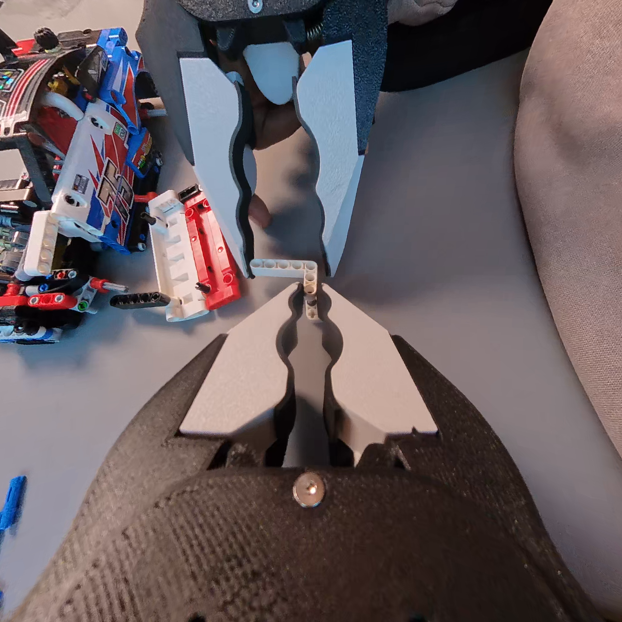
the point at (85, 39) camera distance (mm): 201
the point at (496, 532) observed depth (mm): 45
the point at (305, 173) camera depth (mm): 203
